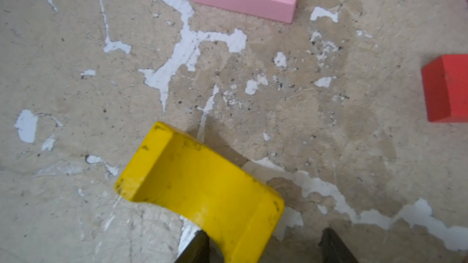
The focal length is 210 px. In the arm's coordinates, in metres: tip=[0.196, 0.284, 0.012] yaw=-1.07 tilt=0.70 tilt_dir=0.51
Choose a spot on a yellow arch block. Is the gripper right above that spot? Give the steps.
Yellow arch block: at (200, 193)
Spot straight below the gripper: (262, 243)
Offset right in the image ≈ -0.027 m
Offset up in the image ≈ 0.021 m
Image right, in the arm's axes = (cos(yaw), sin(yaw)) = (cos(-1.07), sin(-1.07)) = (0.480, -0.877)
Image up, in the arm's axes = (-sin(yaw), cos(yaw)) = (0.877, 0.480)
Move = offset right × image right + offset up × image up = -0.027 × (0.480, -0.877) + 0.021 × (0.877, 0.480) = (0.005, 0.034) m
Target = tip + move = (0.196, 0.284) + (0.005, 0.034) = (0.201, 0.318) m
Distance to move = √(0.005² + 0.034²) = 0.034 m
Lined up (within 0.02 m)? 0.034 ≥ 0.02, so no
